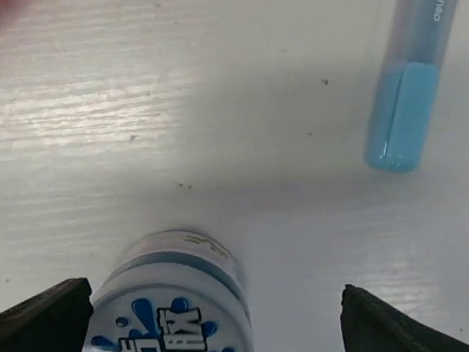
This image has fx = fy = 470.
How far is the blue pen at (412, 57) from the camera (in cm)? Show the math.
Physical size ≈ 2.3 cm
Edges: (388, 52), (441, 65)
Size in pixels = sqrt((441 - 388)^2 + (65 - 52)^2) = 55 px
Depth = focal length * physical size / size in pixels = 470 * 2.3 / 55 = 19.7 cm
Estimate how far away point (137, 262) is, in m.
0.167
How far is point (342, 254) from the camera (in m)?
0.222
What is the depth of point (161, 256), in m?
0.169
